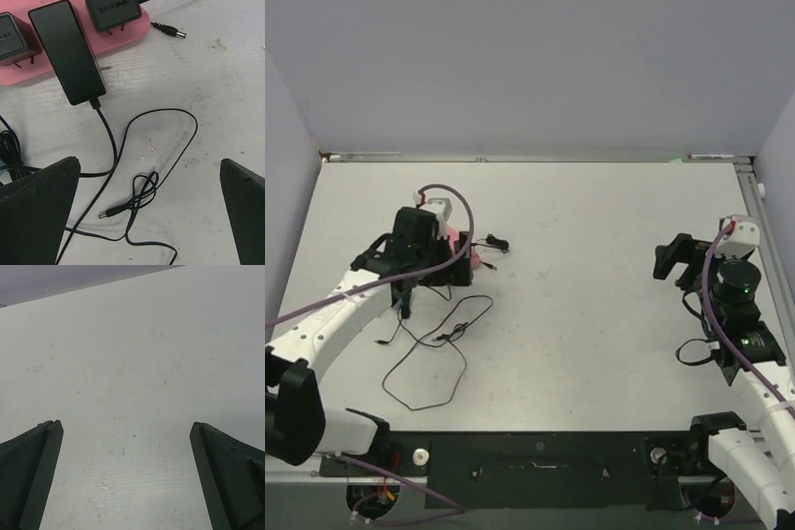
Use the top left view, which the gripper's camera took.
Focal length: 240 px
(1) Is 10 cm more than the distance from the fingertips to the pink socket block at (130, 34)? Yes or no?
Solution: No.
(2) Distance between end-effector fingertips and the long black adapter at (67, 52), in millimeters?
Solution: Around 99 mm to the long black adapter at (67, 52).
